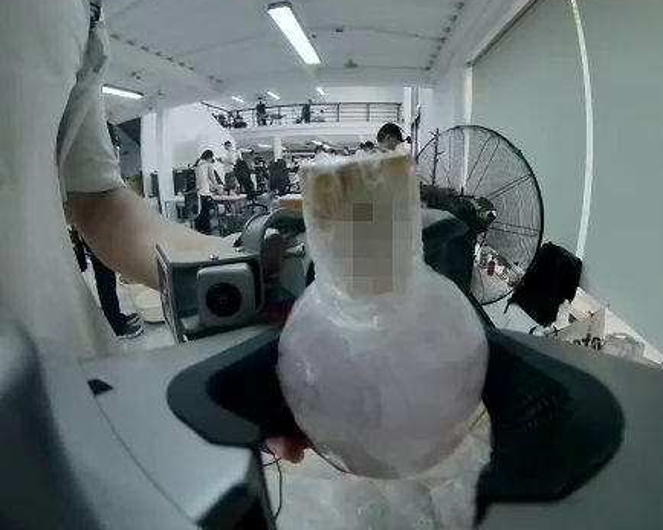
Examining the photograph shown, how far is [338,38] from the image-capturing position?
217.4 centimetres

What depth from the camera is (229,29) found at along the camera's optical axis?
1.925m

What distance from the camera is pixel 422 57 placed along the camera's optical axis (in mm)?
2395

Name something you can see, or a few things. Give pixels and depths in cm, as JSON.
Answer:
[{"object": "container", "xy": [384, 370], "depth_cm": 6.4}]

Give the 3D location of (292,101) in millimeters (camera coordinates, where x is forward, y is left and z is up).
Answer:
(3876, 901, 3084)

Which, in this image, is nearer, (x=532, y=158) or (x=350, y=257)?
(x=350, y=257)

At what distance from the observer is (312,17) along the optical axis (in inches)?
68.75

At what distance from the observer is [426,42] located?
77.55 inches

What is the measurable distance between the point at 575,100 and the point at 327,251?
5.679 ft

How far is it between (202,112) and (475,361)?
232.77 inches

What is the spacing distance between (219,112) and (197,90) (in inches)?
30.04

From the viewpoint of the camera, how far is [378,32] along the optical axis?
76.58 inches

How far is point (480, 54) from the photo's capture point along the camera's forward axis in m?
1.522

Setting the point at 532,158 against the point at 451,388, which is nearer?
the point at 451,388

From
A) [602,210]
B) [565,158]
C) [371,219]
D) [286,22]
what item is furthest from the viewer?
[286,22]

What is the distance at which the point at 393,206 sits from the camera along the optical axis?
0.056 meters

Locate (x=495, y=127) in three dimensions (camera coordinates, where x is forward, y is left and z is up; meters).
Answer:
(1.636, -1.580, 1.329)

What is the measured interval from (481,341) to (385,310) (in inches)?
1.38
